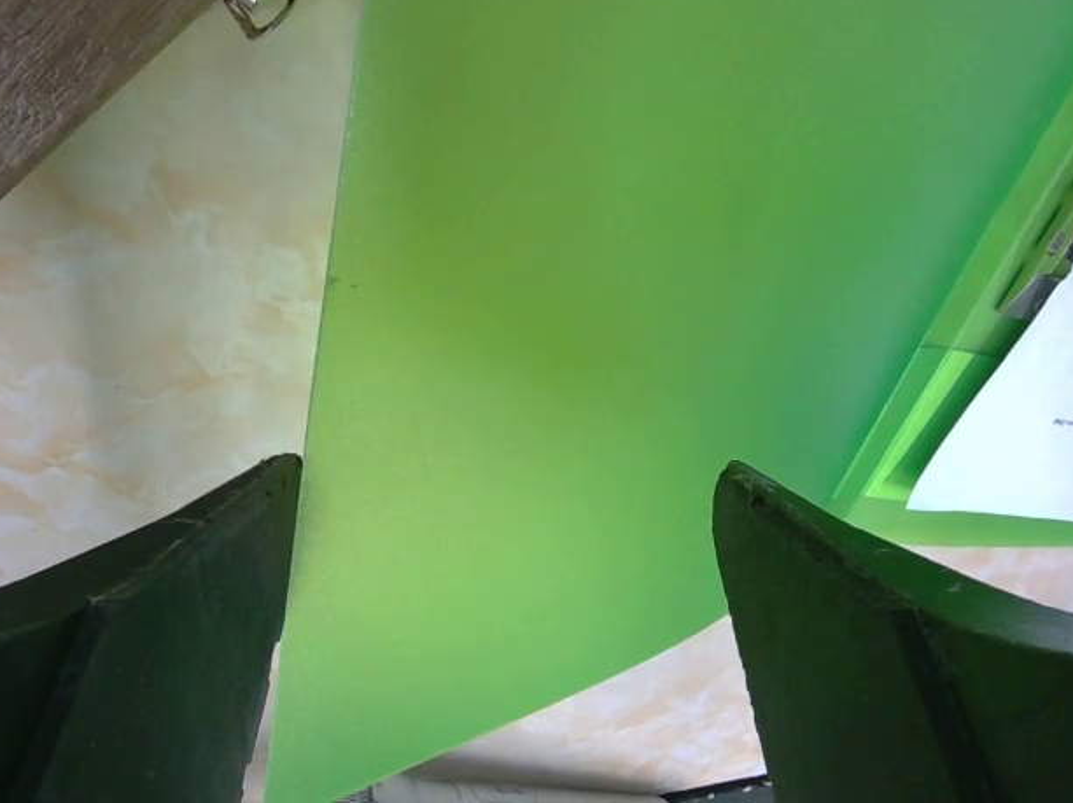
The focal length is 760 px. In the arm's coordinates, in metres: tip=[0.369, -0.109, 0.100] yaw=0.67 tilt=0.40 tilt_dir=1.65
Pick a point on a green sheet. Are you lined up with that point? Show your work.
Green sheet: at (683, 156)
Going straight down, the gripper lands at: (436, 307)
Error right in the picture ≈ 0.067 m
Error up in the picture ≈ 0.043 m
Picture right, in the arm's axes = (cos(yaw), sin(yaw)) = (cos(0.67), sin(0.67)) = (0.784, 0.621)
Picture up, in the arm's axes = (-sin(yaw), cos(yaw)) = (-0.621, 0.784)
Move = error right · picture right + error up · picture up = 0.067 · (0.784, 0.621) + 0.043 · (-0.621, 0.784) = (0.026, 0.075) m
Target = tip + move = (0.369, -0.109) + (0.026, 0.075) = (0.395, -0.034) m
Length of the move = √(0.026² + 0.075²) = 0.079 m
Lined up (within 0.02 m)? 0.079 ≥ 0.02, so no
